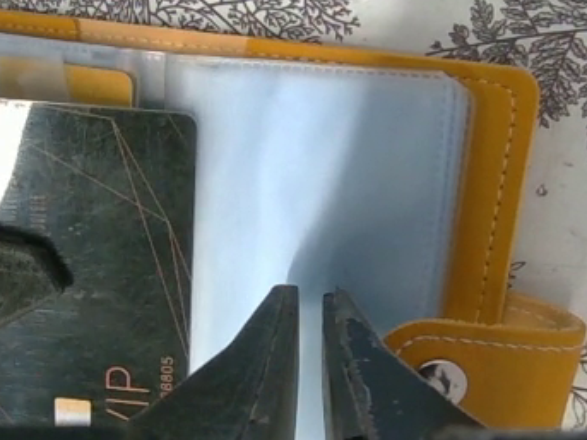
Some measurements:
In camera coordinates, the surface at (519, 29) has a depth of 5.3 inches.
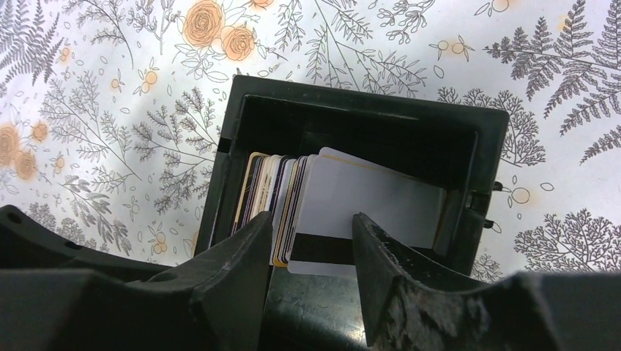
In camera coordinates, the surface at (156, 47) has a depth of 10.7 inches.
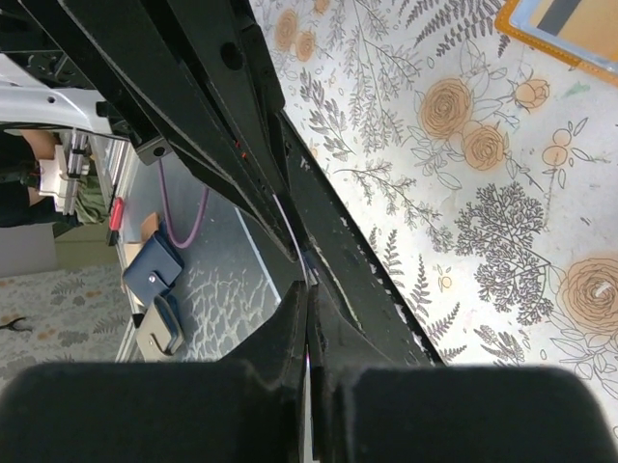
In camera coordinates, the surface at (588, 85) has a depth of 8.4 inches.
